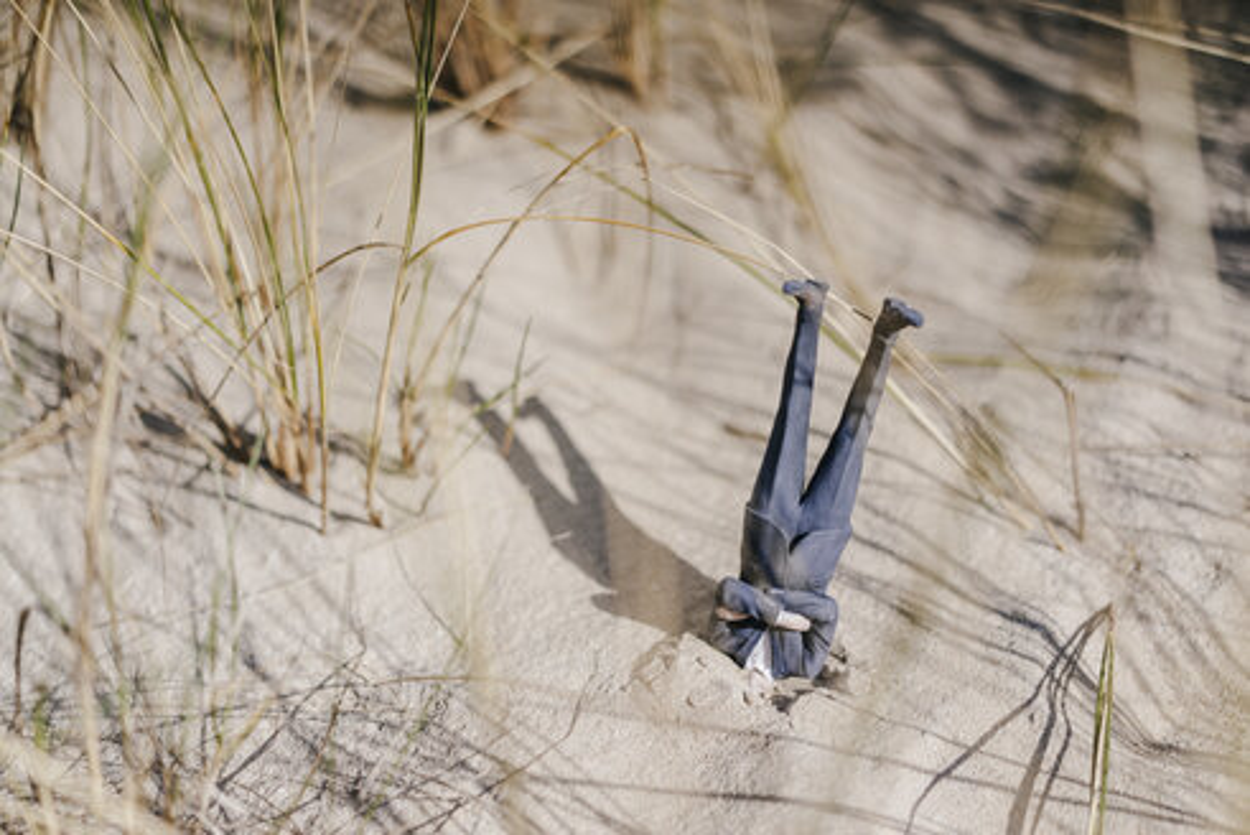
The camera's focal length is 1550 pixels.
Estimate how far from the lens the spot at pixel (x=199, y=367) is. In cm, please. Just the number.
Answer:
72.0
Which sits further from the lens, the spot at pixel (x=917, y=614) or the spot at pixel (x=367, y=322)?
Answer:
spot at pixel (x=367, y=322)
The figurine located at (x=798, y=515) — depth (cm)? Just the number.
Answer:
58.6
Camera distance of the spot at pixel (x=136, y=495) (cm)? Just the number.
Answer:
67.1
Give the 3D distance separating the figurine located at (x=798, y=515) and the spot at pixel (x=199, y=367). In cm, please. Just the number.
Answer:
30.1
